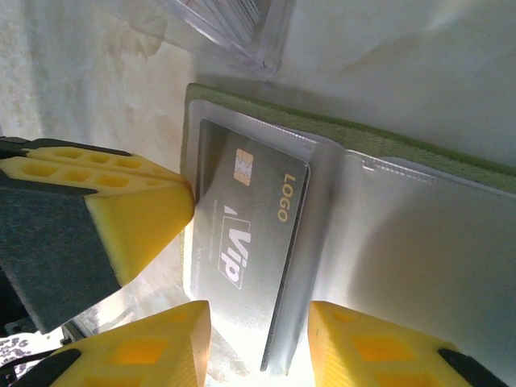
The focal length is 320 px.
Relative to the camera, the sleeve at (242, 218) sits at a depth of 0.112 m.
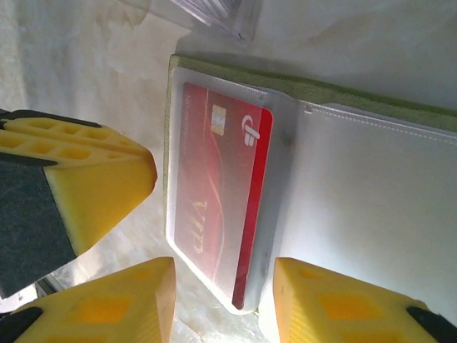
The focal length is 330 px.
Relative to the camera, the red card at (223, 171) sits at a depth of 0.129 m.
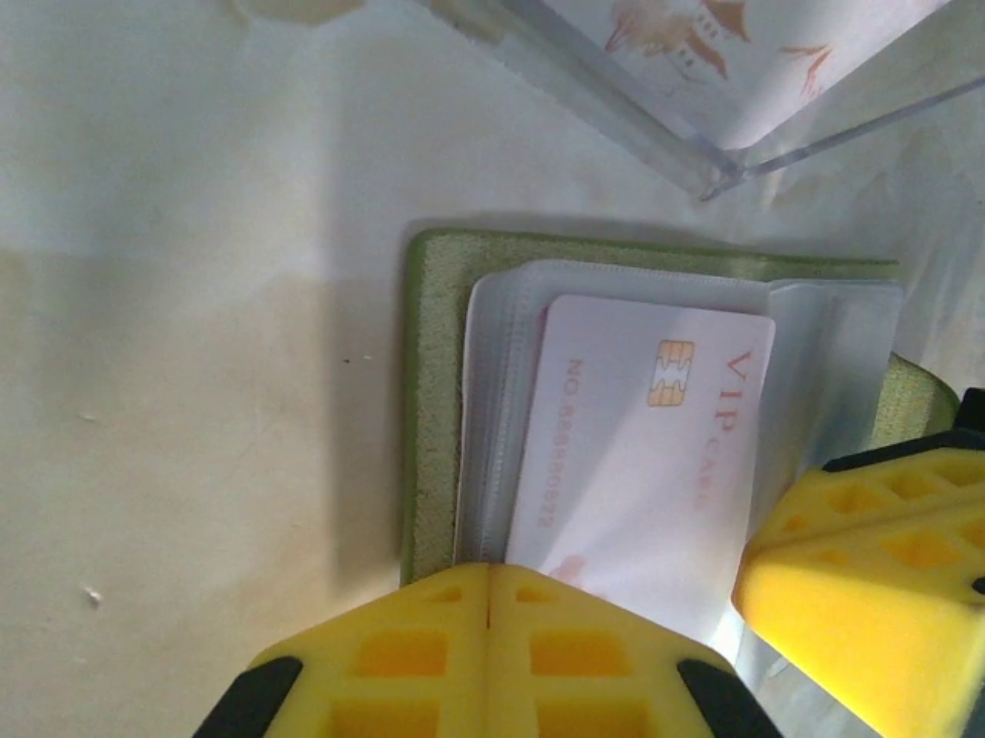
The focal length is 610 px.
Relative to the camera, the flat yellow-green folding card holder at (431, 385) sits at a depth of 0.086 m.
